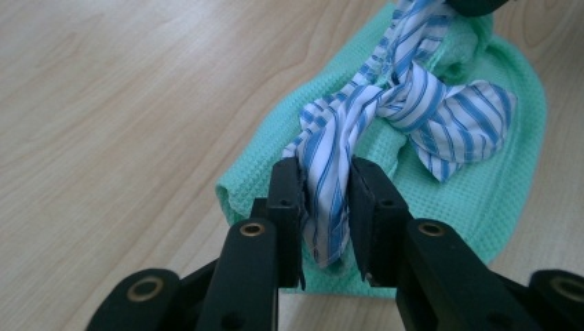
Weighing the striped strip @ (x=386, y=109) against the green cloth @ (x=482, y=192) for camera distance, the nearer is the striped strip.
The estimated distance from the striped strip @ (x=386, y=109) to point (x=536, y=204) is 9.5 centimeters.
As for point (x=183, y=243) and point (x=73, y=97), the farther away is point (x=73, y=97).
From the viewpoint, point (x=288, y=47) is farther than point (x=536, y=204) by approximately 5.4 centimeters.
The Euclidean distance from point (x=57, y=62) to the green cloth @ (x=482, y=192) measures 27.6 centimeters.
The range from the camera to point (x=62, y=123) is 18.3 centimeters.
